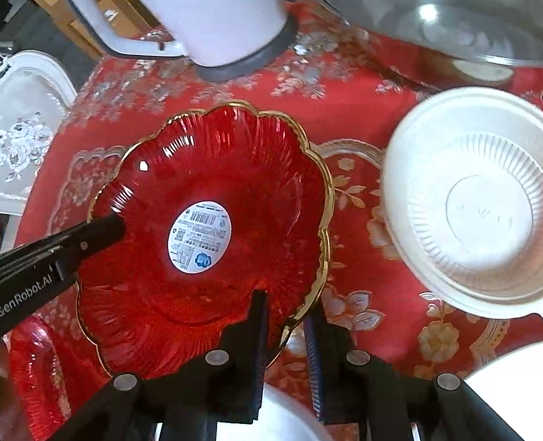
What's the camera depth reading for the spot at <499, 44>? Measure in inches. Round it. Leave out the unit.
8
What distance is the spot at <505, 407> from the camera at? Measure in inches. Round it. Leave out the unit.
5
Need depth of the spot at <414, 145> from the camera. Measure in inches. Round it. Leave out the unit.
7
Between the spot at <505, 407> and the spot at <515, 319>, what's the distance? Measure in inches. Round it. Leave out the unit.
2
